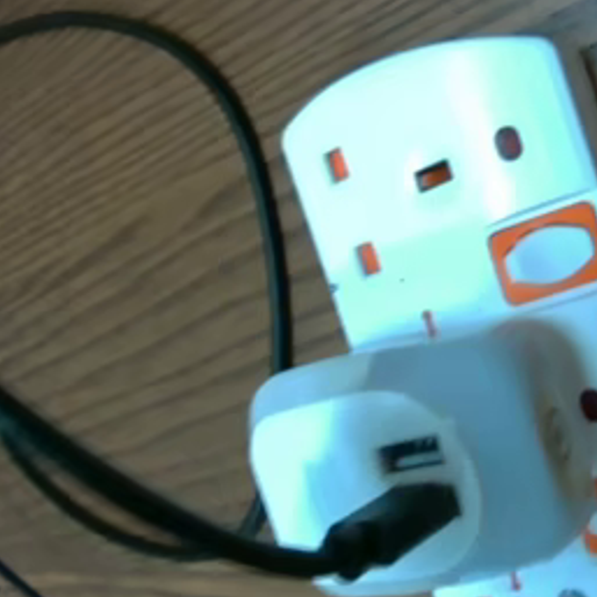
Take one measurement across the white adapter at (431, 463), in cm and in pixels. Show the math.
Physical size ≈ 6.6 cm
Opposite edges: (263, 497), (582, 434)
Size in pixels = √((582 − 263)² + (497 − 434)²) = 325 px
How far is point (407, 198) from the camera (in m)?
0.16
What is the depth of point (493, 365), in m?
0.13
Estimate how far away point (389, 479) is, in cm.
14.2
